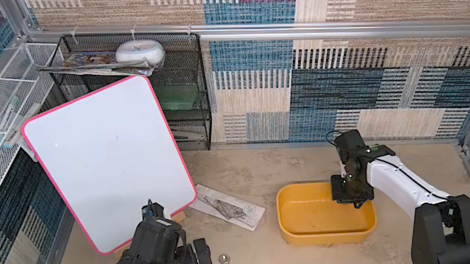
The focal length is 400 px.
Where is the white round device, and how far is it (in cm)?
(145, 52), 90.4 cm
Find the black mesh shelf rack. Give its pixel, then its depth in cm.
(172, 63), 104.4 cm
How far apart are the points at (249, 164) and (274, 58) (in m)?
0.320
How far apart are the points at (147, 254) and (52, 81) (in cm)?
56.6
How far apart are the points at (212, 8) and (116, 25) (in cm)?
23.3
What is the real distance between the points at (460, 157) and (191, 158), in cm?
82.0
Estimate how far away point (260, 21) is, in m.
0.958
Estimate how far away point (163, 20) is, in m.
0.947
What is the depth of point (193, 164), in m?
1.184
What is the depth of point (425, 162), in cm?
119.1
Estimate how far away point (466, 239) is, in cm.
63.2
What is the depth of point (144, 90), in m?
0.887
